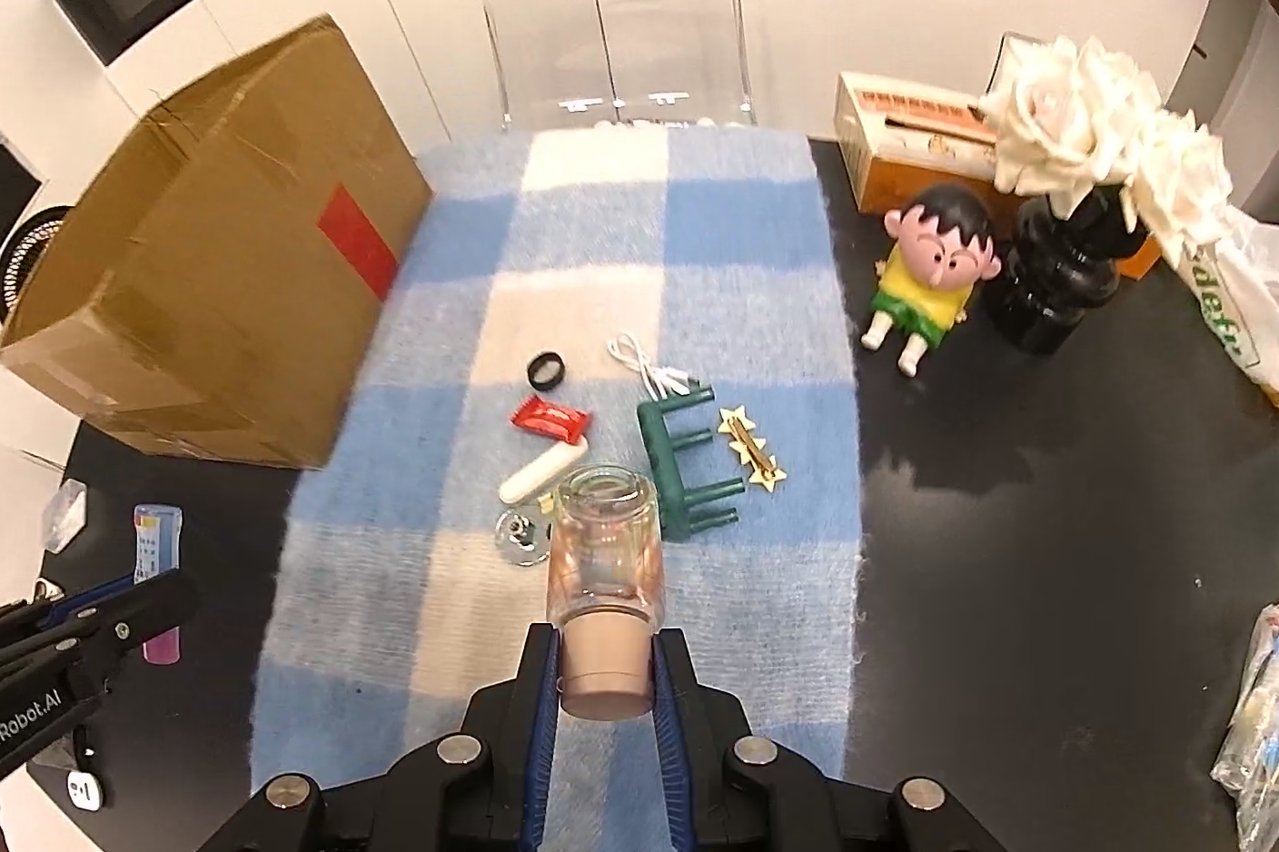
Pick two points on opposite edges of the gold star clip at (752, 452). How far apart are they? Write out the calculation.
Real span ~ 5.9 cm
Edge pixels: (724, 408), (775, 488)
Apparent span = sqrt((775 - 724)**2 + (488 - 408)**2) = 95 px
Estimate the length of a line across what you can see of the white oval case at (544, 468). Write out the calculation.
Real span ~ 6.4 cm
Edge pixels: (501, 500), (586, 439)
Apparent span = sqrt((586 - 501)**2 + (500 - 439)**2) = 105 px
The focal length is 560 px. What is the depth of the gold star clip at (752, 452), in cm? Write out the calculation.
Depth = focal length * real span / apparent span = 560 * 5.9 / 95 = 34.8 cm
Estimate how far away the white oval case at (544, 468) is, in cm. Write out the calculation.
Depth = focal length * real span / apparent span = 560 * 6.4 / 105 = 34.1 cm
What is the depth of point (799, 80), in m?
0.925
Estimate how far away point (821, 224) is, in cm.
37.8
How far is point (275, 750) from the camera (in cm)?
31.8
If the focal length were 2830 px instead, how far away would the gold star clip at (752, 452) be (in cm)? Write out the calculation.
Depth = focal length * real span / apparent span = 2830 * 5.9 / 95 = 175.8 cm
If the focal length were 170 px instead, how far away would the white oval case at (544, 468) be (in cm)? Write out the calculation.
Depth = focal length * real span / apparent span = 170 * 6.4 / 105 = 10.4 cm
